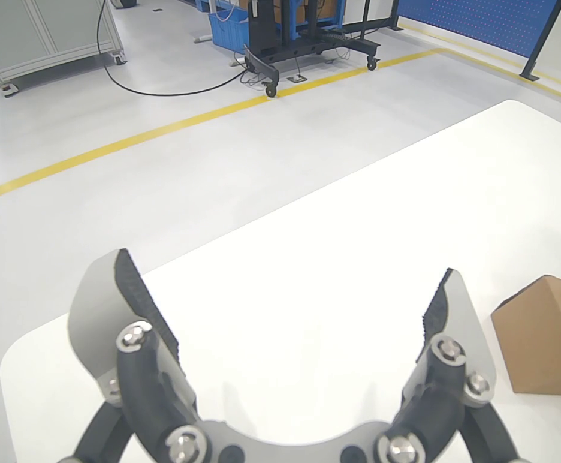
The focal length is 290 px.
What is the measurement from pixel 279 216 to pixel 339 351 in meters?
0.186

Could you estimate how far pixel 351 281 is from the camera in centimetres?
31.2

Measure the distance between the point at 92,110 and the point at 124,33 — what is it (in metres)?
1.791

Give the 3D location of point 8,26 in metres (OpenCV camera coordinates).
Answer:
(-1.844, -1.392, 1.940)

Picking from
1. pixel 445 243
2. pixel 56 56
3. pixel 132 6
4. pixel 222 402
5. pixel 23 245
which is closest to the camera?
pixel 222 402

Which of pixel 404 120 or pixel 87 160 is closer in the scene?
pixel 87 160

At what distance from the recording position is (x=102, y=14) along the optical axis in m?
2.253

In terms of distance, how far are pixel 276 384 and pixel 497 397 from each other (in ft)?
0.666

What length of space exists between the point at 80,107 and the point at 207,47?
1.339m

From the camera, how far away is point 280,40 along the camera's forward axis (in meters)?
2.228

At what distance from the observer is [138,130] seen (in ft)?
5.699

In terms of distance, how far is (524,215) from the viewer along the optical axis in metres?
0.388

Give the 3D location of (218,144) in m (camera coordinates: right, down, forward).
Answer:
(-0.337, -0.469, 1.626)

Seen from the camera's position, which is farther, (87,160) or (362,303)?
(87,160)

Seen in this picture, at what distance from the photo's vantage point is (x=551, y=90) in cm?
227.9

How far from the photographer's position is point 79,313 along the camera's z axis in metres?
0.090

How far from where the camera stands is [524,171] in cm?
45.9

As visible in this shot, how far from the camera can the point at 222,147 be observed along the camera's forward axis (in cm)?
160.2

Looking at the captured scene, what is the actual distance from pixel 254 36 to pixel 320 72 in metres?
0.579

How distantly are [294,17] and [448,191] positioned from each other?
8.382ft

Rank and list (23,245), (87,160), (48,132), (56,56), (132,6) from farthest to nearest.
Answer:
(132,6), (56,56), (48,132), (87,160), (23,245)

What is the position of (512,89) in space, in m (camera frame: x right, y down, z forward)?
(1.864, -1.155, 2.217)

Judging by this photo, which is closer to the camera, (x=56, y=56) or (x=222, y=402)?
(x=222, y=402)
